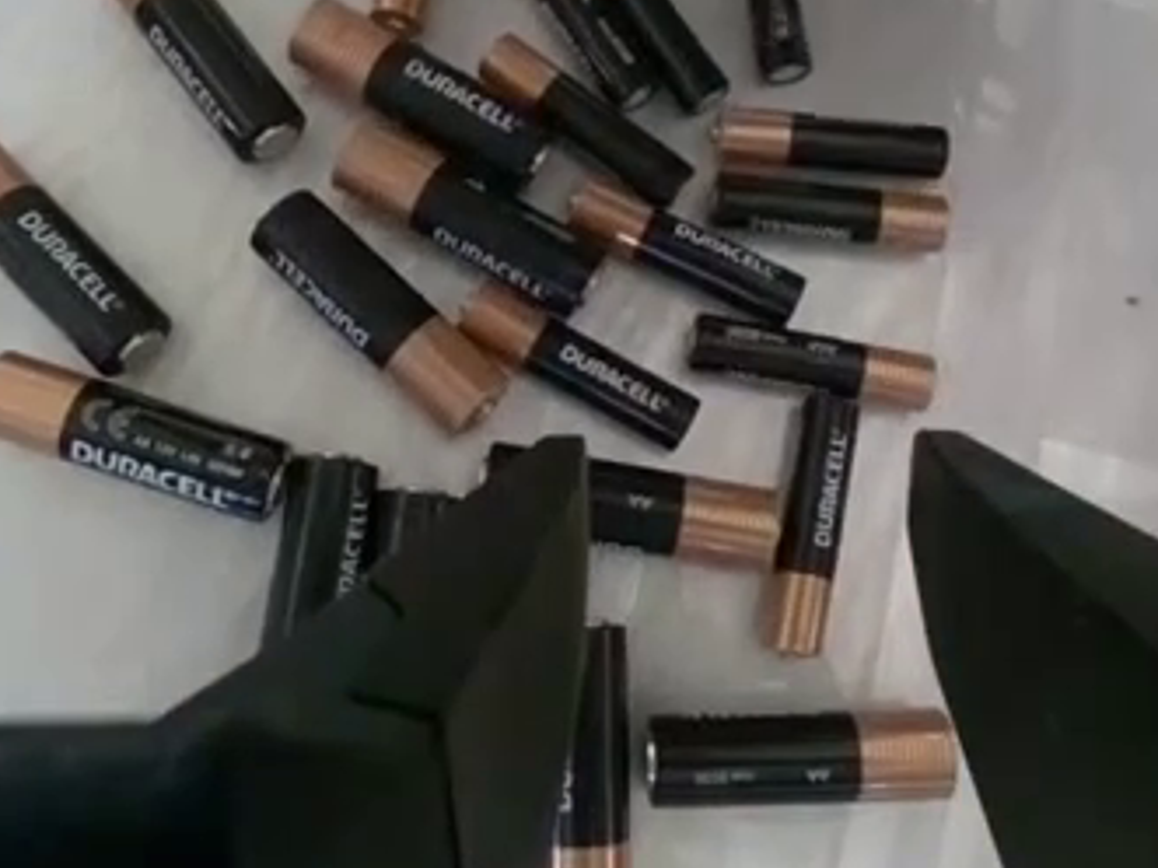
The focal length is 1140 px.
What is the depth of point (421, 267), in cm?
19.9
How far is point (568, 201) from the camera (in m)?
0.205
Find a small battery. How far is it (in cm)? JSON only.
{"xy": [837, 757], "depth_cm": 17.6}
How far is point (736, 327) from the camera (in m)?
0.197
